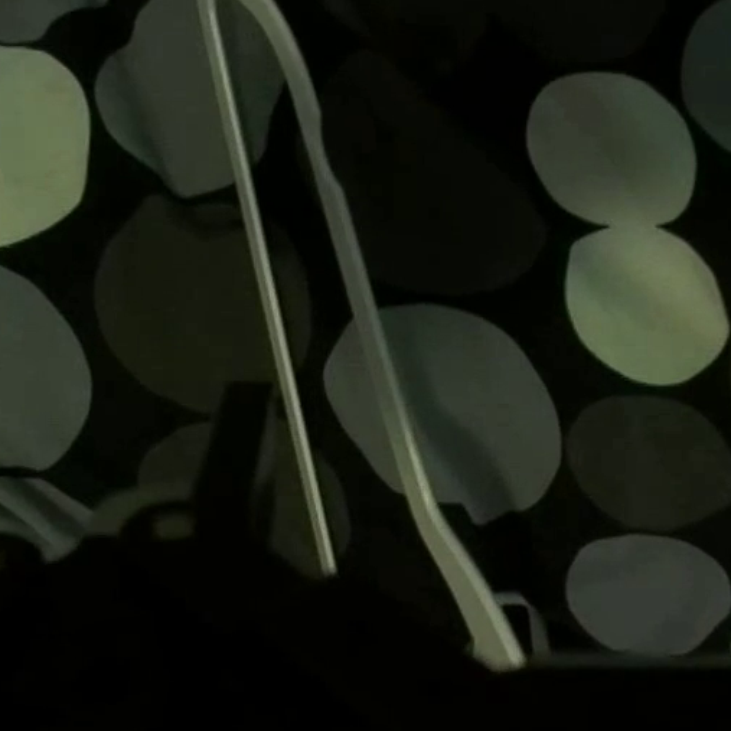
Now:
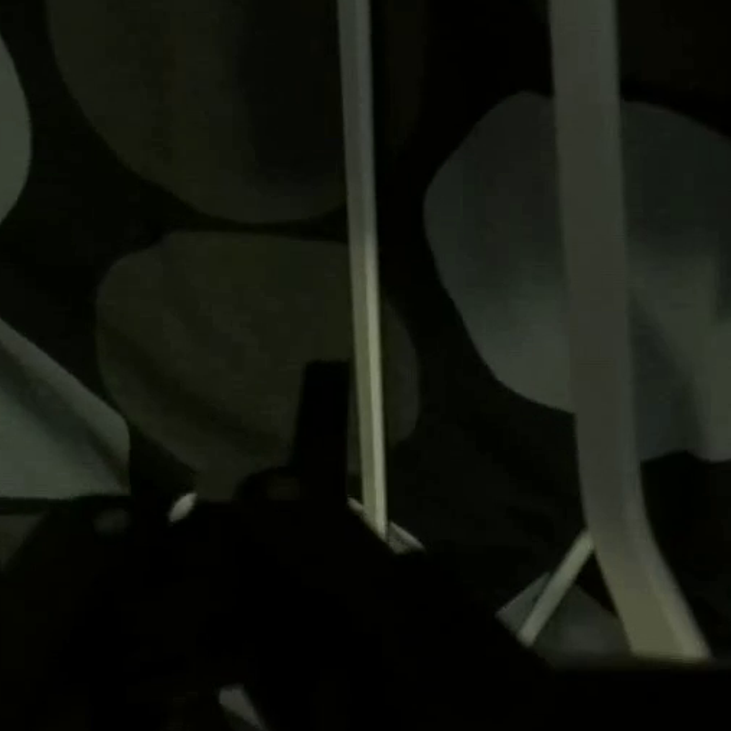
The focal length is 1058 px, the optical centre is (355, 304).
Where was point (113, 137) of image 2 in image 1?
[138, 374]
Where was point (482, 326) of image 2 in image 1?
[373, 453]
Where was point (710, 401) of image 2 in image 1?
[512, 473]
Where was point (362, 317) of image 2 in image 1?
[301, 462]
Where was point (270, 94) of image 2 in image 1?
[225, 334]
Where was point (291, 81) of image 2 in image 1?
[237, 325]
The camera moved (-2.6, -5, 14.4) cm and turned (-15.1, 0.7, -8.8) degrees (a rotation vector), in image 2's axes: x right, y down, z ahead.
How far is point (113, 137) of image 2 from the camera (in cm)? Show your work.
Same point in image 1: (138, 374)
Lens distortion: small
With the camera's turn undone = (138, 374) rotated by (15.1, -0.7, 8.8) degrees = (133, 57)
Parallax in y = 57 - 137 = -80 px
Pixels from centre = 57 - 304 = -247 px
Depth = (focal length * move down - pixels from centre * move ahead) / parallax = (1058 * (-5) - (-247) * 14.4) / (-80) = (-5290 - (-3556.8)) / (-80) = -1733.2 / (-80) = 21.7 cm
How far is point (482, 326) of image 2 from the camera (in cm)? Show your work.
Same point in image 1: (373, 453)
Lens distortion: small
With the camera's turn undone = (373, 453) rotated by (15.1, -0.7, 8.8) degrees = (359, 174)
Parallax in y = 174 - 326 = -152 px
Pixels from centre = 174 - 304 = -130 px
Depth = (focal length * move down - pixels from centre * move ahead) / parallax = (1058 * (-5) - (-130) * 14.4) / (-152) = (-5290 - (-1872)) / (-152) = -3418 / (-152) = 22.5 cm
